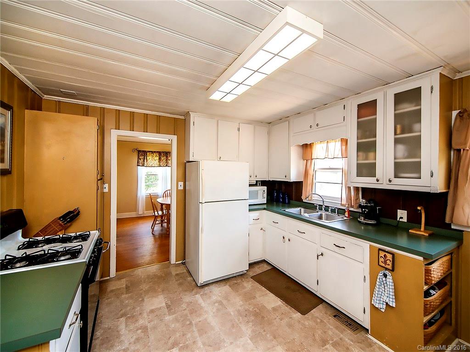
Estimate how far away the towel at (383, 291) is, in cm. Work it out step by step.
Endpoints: (381, 270), (384, 311)
True span: about 34.9 cm
Apparent span = sqrt((384 - 381)^2 + (311 - 270)^2) = 41 px
Focal length: about 190 px
Depth = focal length * true span / apparent span = 190 * 34.9 / 41 = 161.7 cm
